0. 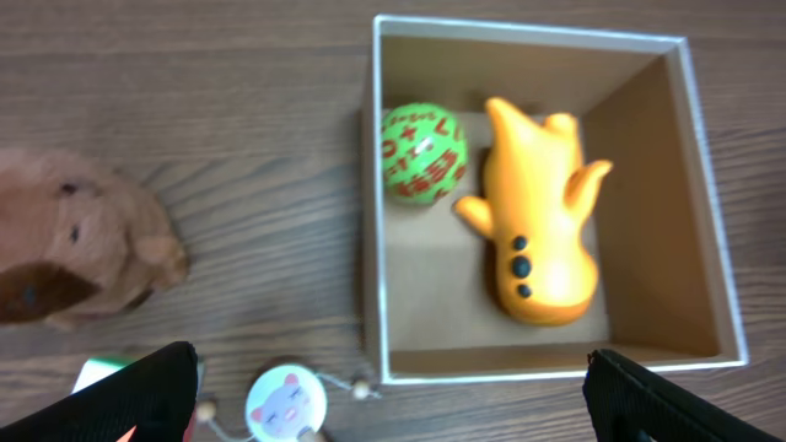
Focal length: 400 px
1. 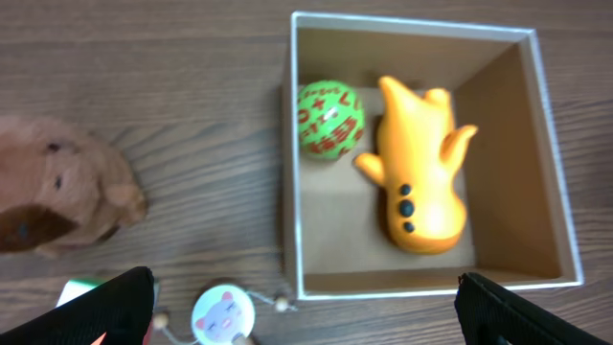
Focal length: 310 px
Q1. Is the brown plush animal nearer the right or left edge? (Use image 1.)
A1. left

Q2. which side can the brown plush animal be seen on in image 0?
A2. left

